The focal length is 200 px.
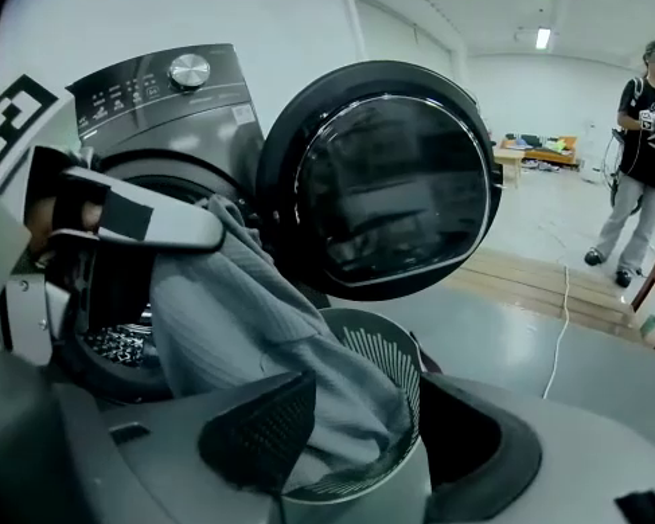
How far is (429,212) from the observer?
1.047 ft

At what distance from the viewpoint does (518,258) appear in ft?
2.974

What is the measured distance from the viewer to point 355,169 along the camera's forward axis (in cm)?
29.5

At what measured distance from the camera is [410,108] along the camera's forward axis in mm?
245

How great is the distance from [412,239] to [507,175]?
337.1 centimetres

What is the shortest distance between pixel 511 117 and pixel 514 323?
5453 mm

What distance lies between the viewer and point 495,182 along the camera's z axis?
0.976 ft

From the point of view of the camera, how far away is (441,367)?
475 millimetres

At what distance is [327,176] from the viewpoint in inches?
11.82

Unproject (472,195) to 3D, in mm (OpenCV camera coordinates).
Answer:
(250, -124, 293)

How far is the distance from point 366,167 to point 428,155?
0.102 metres

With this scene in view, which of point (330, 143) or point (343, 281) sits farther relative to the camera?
point (343, 281)

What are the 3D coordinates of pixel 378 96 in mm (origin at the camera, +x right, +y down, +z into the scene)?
(63, -242, 243)

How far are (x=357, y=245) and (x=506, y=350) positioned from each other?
0.560 metres

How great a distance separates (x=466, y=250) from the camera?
0.337 meters

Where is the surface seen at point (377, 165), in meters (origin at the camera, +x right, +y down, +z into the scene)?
(0.072, -0.149, 0.291)

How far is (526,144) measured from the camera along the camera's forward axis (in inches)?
114.97

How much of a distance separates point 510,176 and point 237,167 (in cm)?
355.6

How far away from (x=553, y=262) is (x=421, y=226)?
56.43 inches

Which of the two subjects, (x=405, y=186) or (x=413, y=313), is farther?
(x=413, y=313)

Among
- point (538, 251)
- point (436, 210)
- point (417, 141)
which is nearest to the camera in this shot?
point (417, 141)

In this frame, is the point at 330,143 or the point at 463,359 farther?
the point at 463,359

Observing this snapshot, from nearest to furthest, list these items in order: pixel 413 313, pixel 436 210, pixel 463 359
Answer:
1. pixel 436 210
2. pixel 463 359
3. pixel 413 313
